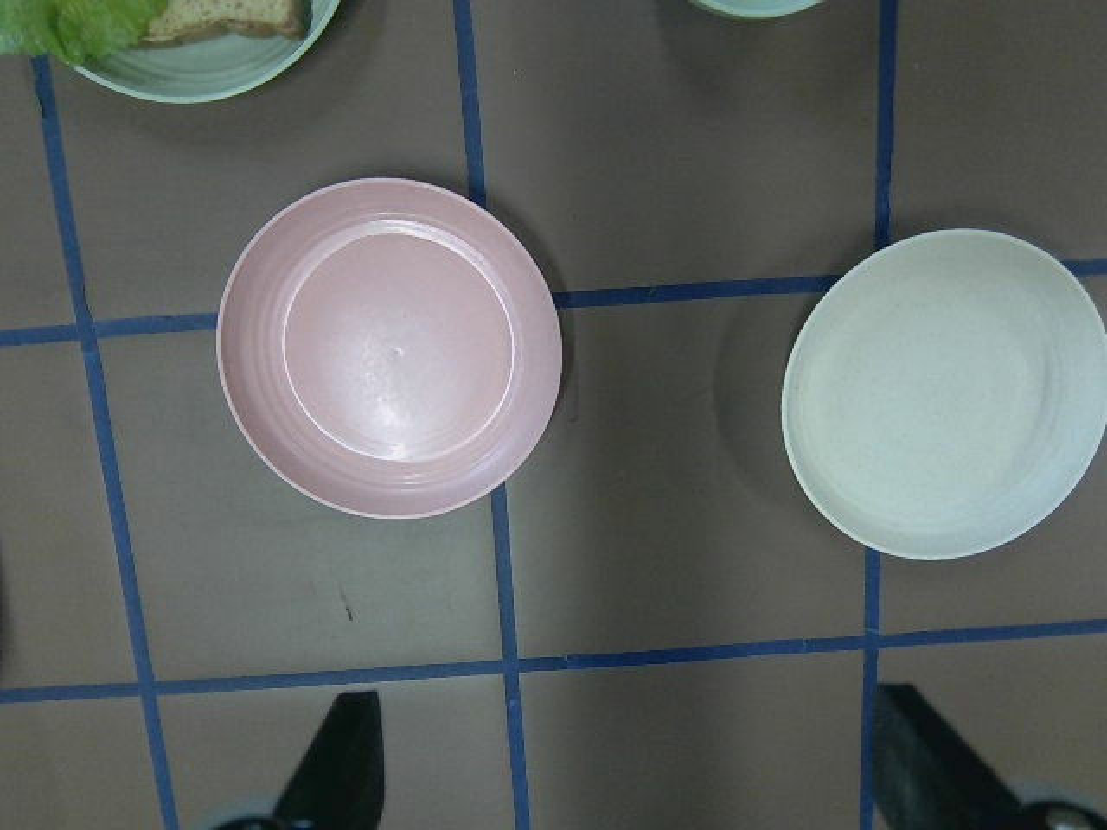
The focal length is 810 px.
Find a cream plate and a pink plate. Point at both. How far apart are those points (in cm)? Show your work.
Cream plate: pixel (943, 395), depth ≈ 50.4 cm
Pink plate: pixel (388, 346), depth ≈ 49.7 cm
Gap across the image ≈ 34.6 cm
Depth gap = 50.4 − 49.7 = 0.7 cm
Distance = √(gap across the image² + depth gap²) = √(34.6² + 0.7²) = 34.6 cm
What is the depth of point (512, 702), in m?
0.552
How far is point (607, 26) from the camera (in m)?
0.458
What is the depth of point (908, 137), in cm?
47.5
